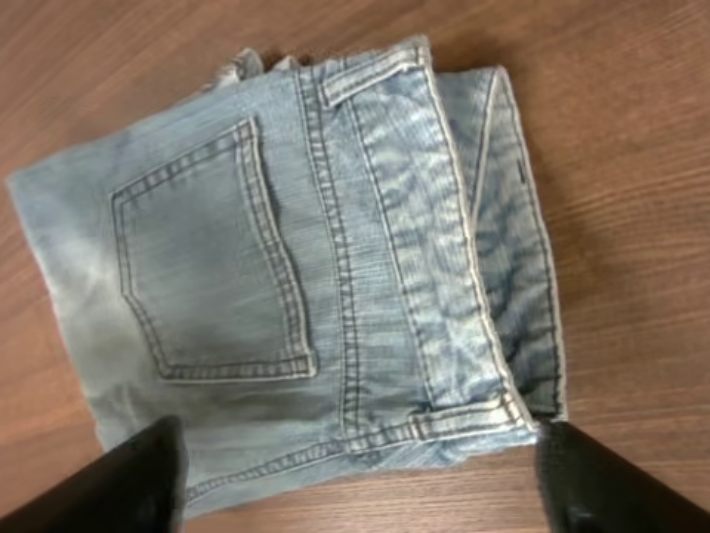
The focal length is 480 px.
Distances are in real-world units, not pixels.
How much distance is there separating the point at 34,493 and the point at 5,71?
1.177ft

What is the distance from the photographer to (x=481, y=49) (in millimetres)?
220

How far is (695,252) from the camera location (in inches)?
7.72

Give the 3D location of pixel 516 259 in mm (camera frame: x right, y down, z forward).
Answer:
(73, -3, 212)

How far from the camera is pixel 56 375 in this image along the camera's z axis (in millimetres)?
396

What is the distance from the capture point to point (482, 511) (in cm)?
25.5

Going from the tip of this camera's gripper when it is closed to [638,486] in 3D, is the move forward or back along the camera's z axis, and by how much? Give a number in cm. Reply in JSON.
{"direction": "back", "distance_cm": 3.1}

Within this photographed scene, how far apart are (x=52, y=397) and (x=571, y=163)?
0.43 metres

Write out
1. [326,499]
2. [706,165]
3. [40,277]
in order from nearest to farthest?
[706,165], [326,499], [40,277]

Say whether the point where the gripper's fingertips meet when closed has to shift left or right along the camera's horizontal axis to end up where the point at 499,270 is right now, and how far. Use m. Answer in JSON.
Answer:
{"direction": "right", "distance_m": 0.062}

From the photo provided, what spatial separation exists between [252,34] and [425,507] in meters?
0.28

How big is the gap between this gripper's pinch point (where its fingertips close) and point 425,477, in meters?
0.19

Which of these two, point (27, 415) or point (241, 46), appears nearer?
point (241, 46)

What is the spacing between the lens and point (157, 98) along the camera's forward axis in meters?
0.31

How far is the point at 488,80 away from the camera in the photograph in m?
0.21

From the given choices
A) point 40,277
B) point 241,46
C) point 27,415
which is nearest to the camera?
point 241,46

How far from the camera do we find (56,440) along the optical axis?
410 millimetres

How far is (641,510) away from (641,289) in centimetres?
17.3

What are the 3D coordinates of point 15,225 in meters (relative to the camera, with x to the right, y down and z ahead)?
(-0.271, -0.033, 0.390)

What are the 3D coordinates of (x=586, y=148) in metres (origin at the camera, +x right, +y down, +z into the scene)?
(0.103, -0.052, 0.208)

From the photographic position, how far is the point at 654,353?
0.21 meters

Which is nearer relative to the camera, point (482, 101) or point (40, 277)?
point (482, 101)

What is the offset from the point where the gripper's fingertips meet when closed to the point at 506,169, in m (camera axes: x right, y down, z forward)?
(0.065, -0.078, 0.117)

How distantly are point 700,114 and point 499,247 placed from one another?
0.10m

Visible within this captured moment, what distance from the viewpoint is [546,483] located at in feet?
0.30

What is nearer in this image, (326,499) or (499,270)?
(499,270)

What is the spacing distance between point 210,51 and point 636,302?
265mm
